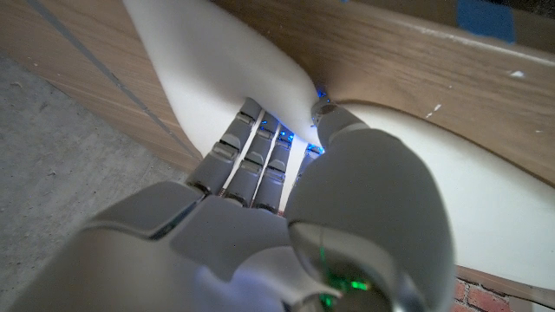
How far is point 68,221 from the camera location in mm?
451

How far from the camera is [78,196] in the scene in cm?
45.7

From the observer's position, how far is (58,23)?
15.0cm

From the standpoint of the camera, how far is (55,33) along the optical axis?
0.530 ft
